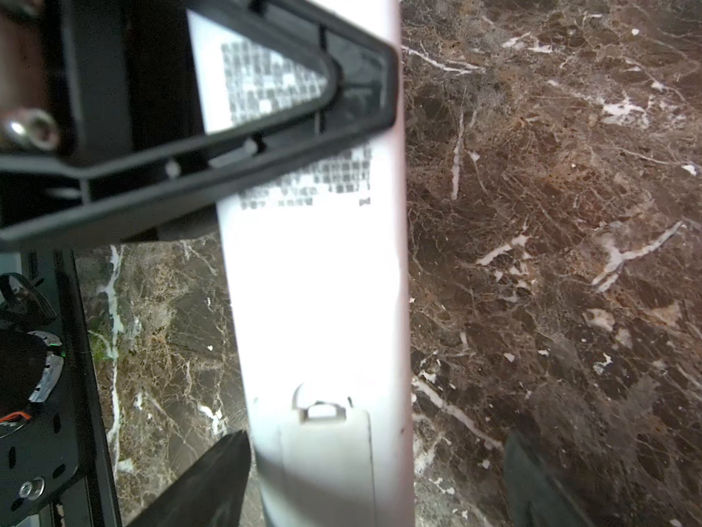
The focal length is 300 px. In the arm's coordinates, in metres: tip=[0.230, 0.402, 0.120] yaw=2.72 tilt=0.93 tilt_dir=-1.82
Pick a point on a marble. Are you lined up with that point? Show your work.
Marble: at (608, 131)
Where the gripper would land if lowered vertically: (370, 451)
Error right in the picture ≈ 0.166 m
Error up in the picture ≈ 0.197 m
Picture right, in the arm's axes = (cos(yaw), sin(yaw)) = (cos(2.72), sin(2.72)) = (-0.912, 0.409)
Picture up, in the arm's axes = (-sin(yaw), cos(yaw)) = (-0.409, -0.912)
Move = error right · picture right + error up · picture up = 0.166 · (-0.912, 0.409) + 0.197 · (-0.409, -0.912) = (-0.232, -0.112) m
New position = tip + move = (0.230, 0.402) + (-0.232, -0.112) = (-0.002, 0.290) m
Length of the move = √((-0.232)² + (-0.112)²) = 0.258 m
Lined up (within 0.02 m)? 0.258 ≥ 0.02, so no
